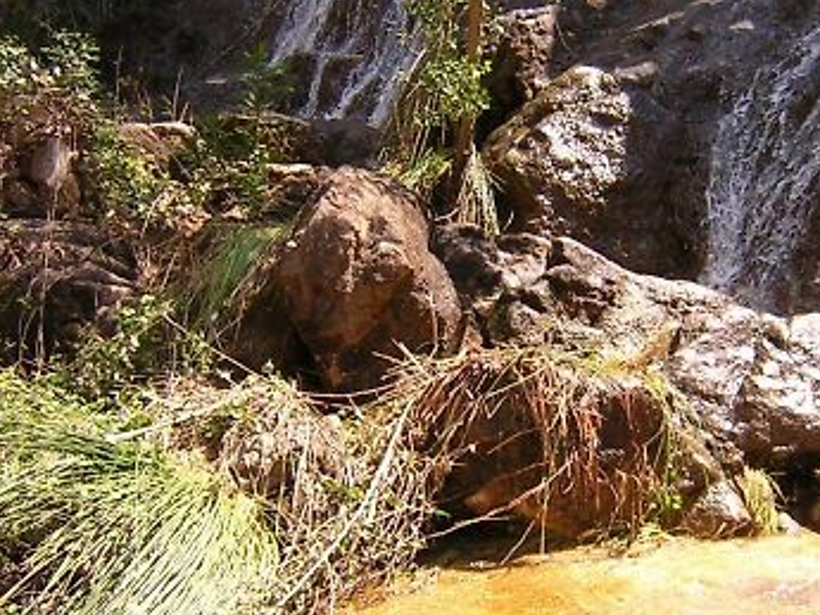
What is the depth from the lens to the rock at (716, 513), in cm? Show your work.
Edge pixels: (682, 520), (751, 519)
Actual span across the view ≈ 26.9 cm
Apparent span = √((751 - 682)² + (520 - 519)²) = 69 px
Focal length ≈ 1250 px
Distance = focal length · actual span / apparent span = 1250 · 26.9 / 69 = 487.3 cm
